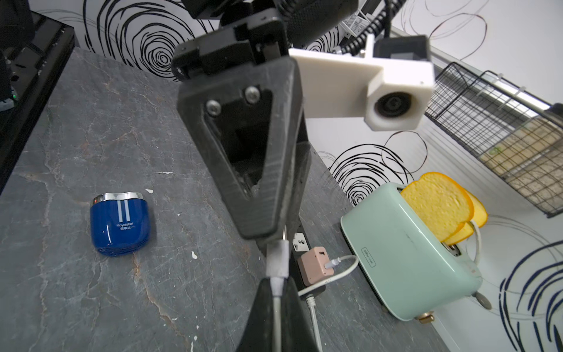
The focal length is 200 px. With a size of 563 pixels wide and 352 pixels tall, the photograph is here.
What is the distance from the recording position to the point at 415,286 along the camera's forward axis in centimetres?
35.7

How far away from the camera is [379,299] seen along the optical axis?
1.367 ft

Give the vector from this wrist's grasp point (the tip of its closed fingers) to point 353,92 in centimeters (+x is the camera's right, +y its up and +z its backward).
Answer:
(4.9, 10.0, -3.0)

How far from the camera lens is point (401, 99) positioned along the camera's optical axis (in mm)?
110

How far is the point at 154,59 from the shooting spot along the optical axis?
21.80 inches

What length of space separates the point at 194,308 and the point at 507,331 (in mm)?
617

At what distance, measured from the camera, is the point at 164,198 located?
306 mm

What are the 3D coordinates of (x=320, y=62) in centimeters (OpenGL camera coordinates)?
(2.6, 6.2, -11.5)

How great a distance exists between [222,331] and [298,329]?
0.738ft

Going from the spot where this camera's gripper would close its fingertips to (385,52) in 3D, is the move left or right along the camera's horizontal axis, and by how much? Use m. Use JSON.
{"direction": "right", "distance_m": 0.063}

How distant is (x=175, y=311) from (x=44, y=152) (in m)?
0.257

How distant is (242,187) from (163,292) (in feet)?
0.722

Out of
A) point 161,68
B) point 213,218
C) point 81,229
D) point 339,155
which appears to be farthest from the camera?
point 339,155

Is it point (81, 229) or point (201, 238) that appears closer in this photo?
point (81, 229)

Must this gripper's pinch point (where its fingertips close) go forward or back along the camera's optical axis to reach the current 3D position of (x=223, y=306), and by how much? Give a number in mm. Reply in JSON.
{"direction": "forward", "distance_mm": 158}

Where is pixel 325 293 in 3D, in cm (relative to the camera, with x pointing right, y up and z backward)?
(8.9, -19.7, -35.4)

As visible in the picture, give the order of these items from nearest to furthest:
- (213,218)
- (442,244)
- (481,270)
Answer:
(213,218)
(442,244)
(481,270)

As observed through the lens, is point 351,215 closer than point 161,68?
Yes

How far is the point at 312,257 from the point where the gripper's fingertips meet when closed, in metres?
0.220

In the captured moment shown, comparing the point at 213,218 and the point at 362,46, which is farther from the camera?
the point at 213,218

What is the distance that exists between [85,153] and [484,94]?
759 millimetres

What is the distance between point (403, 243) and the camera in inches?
14.80

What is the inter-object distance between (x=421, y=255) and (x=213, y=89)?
16.71 inches

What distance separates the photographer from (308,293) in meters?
0.301

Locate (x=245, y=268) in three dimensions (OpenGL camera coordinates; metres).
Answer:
(-0.046, -0.134, -0.304)

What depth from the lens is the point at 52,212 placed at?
8.71 inches

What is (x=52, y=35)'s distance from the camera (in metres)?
0.401
